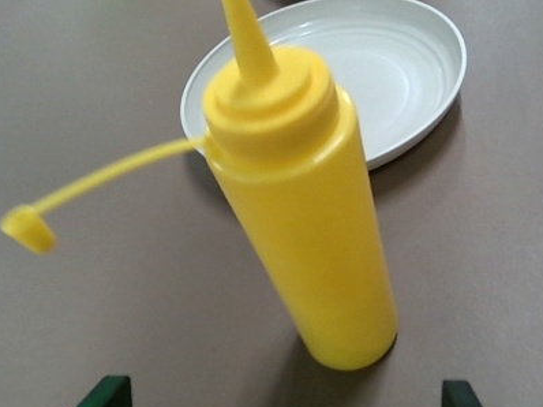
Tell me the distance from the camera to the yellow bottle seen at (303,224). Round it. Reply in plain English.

The camera is separated from the yellow bottle by 16 centimeters.

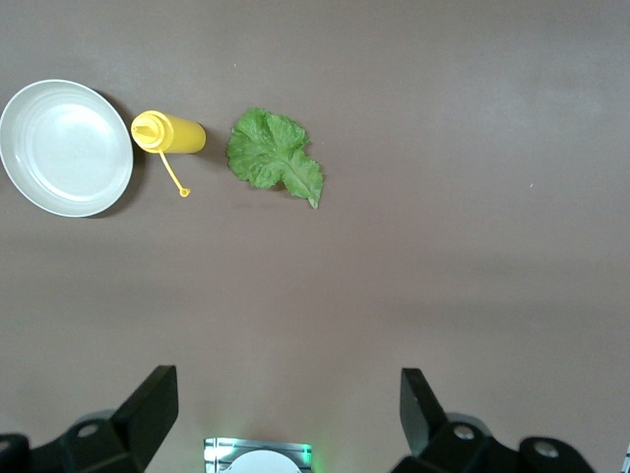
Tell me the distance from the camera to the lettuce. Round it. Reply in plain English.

The camera is separated from the lettuce by 57 centimeters.

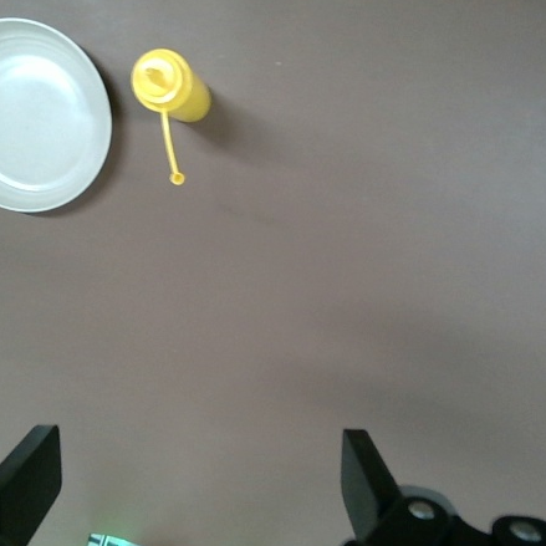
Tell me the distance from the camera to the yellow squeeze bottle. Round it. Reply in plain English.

The camera is separated from the yellow squeeze bottle by 37 centimeters.

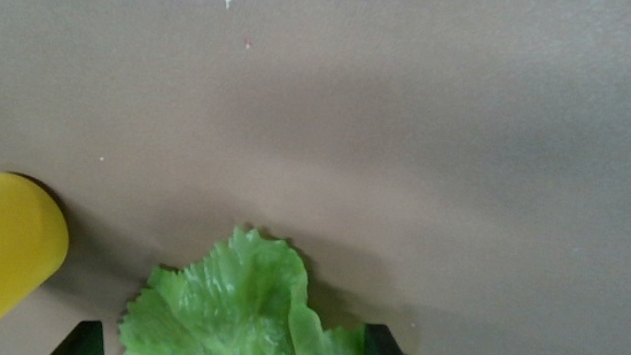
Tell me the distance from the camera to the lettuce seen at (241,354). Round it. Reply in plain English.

The camera is separated from the lettuce seen at (241,354) by 16 centimeters.

